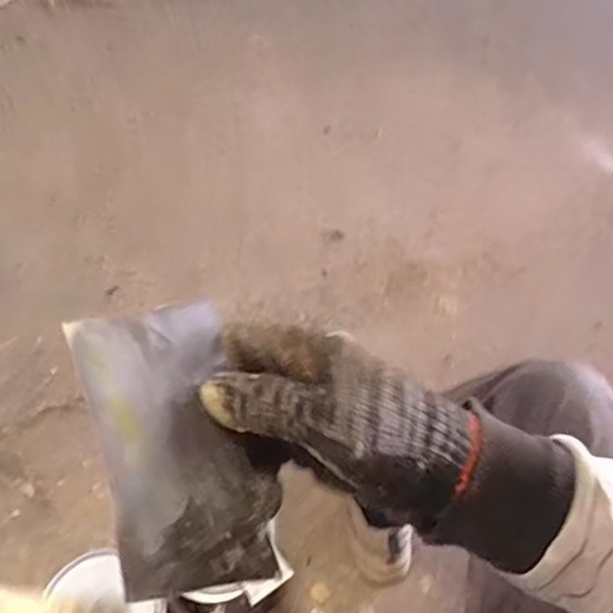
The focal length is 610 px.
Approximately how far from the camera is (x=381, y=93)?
5.349 ft

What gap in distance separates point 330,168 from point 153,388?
52.12 inches

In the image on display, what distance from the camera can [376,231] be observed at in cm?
133.3

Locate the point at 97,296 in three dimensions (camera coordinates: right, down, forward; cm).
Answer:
(-41.9, -2.1, 121.2)

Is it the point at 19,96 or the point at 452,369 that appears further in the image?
the point at 19,96

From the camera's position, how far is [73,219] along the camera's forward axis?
134.2 cm

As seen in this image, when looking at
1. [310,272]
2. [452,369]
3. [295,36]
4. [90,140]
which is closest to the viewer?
[452,369]

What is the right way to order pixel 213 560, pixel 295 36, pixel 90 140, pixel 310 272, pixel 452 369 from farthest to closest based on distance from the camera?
pixel 295 36 > pixel 90 140 > pixel 310 272 > pixel 452 369 > pixel 213 560

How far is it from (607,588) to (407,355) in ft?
2.872

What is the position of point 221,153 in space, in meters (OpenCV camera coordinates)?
(-0.217, -0.393, 1.545)

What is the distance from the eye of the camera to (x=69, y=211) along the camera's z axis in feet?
4.493

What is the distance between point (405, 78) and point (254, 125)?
0.433 metres

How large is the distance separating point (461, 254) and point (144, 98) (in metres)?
0.947

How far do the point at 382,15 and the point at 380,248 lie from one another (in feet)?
2.850

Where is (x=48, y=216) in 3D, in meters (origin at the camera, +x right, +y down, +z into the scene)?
(-0.582, -0.204, 1.360)

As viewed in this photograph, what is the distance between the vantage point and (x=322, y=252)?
1.305 metres

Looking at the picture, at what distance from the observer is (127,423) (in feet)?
0.833

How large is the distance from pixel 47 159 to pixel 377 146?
32.78 inches

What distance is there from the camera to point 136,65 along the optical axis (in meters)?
1.717

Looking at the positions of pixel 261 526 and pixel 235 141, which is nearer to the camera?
pixel 261 526

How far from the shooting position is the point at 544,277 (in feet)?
4.571

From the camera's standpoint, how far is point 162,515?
0.255 m

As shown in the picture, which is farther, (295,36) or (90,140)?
(295,36)
